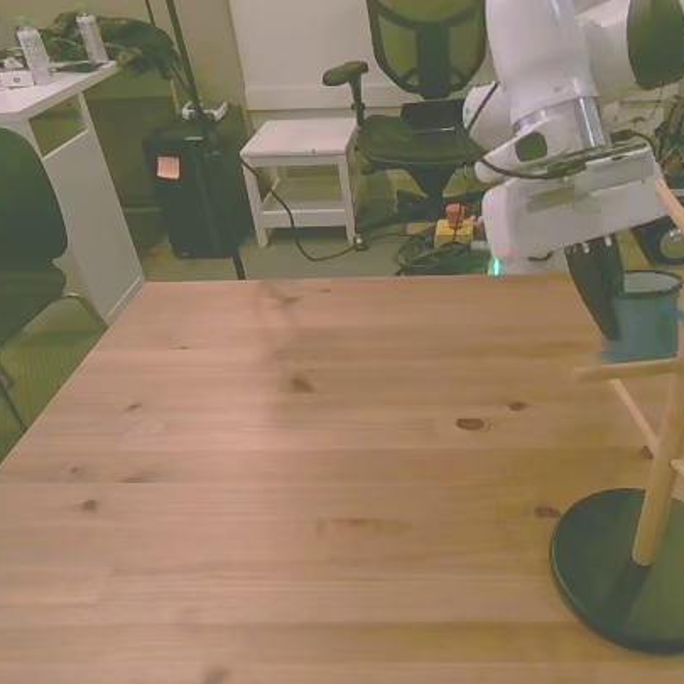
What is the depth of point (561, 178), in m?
0.613
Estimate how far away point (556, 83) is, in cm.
59.3
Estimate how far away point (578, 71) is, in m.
0.600
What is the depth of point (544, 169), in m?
0.594
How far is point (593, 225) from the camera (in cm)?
62.3
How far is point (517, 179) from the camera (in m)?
0.585
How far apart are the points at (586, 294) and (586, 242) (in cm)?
5.1
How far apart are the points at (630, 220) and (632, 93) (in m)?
0.135
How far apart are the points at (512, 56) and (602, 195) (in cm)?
15.1
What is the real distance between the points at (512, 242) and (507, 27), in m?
0.194
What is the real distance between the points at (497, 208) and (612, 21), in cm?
22.0
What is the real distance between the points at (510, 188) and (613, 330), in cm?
17.0
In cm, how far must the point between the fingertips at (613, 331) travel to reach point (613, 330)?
1.4
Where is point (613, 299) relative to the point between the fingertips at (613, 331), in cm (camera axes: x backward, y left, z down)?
1.2, 0.3, -3.1
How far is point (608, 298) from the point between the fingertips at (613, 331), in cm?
3.6
